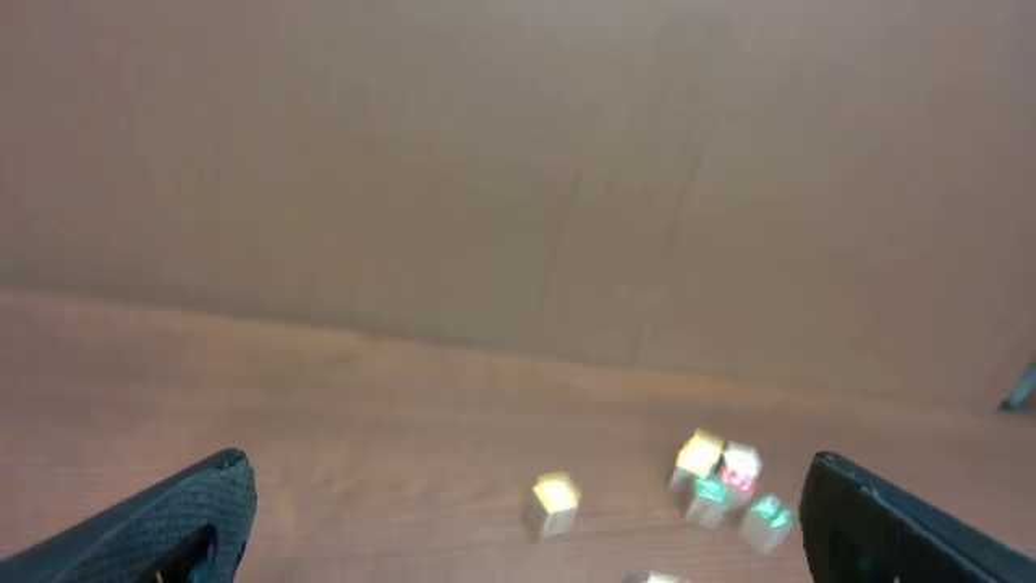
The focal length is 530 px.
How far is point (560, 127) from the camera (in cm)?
60.1
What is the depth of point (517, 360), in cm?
68.0
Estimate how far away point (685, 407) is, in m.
0.658
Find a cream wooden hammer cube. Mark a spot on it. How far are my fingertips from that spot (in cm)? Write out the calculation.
Where the fingertips would meet: at (514, 479), depth ≈ 9.5 cm
Cream wooden hammer cube: at (552, 509), depth ≈ 42.4 cm
Ahead = object depth − fingertip depth = 42.4 − 9.5 = 32.9 cm
Right of the fingertips ≈ 2.8 cm
Down from the fingertips ≈ 14.1 cm
Total distance = √(ahead² + right² + down²) = √(32.9² + 2.8² + 14.1²) = 35.9 cm
